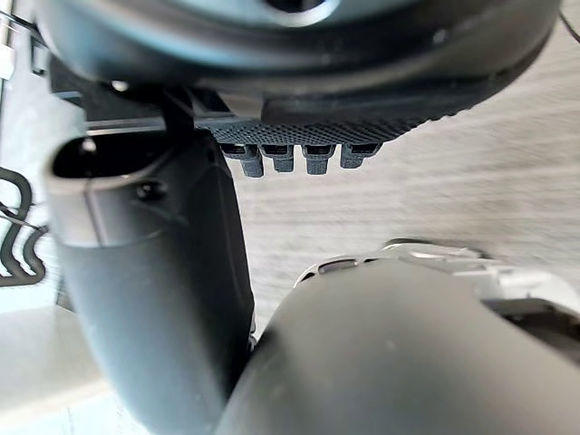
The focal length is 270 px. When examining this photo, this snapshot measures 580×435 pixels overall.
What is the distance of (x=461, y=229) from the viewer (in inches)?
22.63

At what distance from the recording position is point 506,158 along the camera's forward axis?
53.1cm

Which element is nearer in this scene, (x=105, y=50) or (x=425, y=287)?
(x=105, y=50)

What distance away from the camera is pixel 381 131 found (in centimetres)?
7.8

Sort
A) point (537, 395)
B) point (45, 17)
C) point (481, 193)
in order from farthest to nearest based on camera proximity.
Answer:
point (481, 193) → point (537, 395) → point (45, 17)

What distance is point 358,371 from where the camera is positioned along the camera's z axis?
0.06 meters

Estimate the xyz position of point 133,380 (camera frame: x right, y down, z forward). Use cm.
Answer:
(-3.1, 3.1, 5.2)

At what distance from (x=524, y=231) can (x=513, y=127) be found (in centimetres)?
20.2

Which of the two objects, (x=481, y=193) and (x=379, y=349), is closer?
(x=379, y=349)

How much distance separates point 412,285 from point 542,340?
0.133 feet

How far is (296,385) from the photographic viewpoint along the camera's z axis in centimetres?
6.0

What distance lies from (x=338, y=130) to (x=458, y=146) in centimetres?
61.7

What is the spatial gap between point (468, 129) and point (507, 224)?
0.685 feet

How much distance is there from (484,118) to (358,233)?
1.184 ft

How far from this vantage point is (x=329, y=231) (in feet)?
2.46

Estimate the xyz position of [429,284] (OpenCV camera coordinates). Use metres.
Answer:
(0.046, 0.022, 0.094)

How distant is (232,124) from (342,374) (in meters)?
0.06

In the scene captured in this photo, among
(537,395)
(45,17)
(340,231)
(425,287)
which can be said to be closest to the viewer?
(45,17)

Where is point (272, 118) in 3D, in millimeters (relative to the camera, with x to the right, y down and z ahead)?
(-5, -23, 61)

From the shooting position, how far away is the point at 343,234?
728 millimetres

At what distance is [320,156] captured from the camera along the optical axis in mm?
124

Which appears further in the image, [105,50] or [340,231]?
[340,231]

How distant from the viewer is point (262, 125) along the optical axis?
0.07 m
